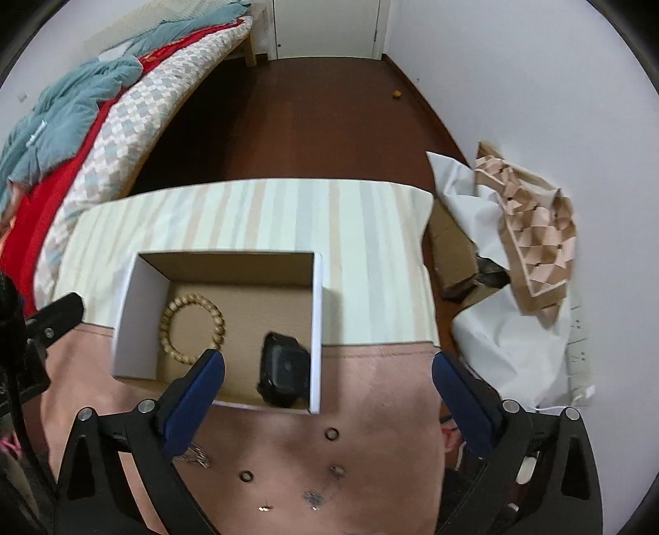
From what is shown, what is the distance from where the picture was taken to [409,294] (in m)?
0.260

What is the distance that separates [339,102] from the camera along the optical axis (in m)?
1.146

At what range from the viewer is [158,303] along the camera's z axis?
229 millimetres

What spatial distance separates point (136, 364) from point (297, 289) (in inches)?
7.21

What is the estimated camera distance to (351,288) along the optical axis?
26.1cm

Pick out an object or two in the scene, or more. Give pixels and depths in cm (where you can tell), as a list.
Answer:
- open cardboard box [142, 325]: 19.9 cm
- beaded bracelet [192, 328]
- black smartwatch [284, 371]: 16.8 cm
- patterned bag [531, 231]: 48.1 cm

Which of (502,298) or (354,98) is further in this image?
(354,98)

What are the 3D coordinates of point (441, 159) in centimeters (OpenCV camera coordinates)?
(37.3, -39.4, 70.5)

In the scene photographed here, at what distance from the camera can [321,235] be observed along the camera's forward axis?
11.18 inches

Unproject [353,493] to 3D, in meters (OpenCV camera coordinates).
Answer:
(0.025, 0.207, 0.179)

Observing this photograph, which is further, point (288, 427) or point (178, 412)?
point (288, 427)

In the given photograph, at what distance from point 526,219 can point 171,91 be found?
106.0 centimetres

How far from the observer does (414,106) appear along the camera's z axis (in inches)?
46.46

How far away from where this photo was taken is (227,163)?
928 mm

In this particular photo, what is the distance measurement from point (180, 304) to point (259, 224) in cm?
13.0

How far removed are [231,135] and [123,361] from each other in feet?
3.852

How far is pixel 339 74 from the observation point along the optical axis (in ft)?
4.349

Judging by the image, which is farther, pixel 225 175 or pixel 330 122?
pixel 330 122
